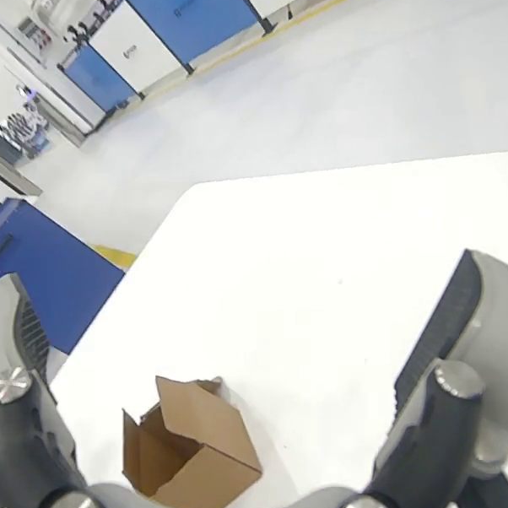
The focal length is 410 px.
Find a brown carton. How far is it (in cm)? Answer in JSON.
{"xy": [204, 461], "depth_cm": 35.0}
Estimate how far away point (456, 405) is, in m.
0.065
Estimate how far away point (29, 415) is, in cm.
7.6
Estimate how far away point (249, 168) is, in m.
2.300
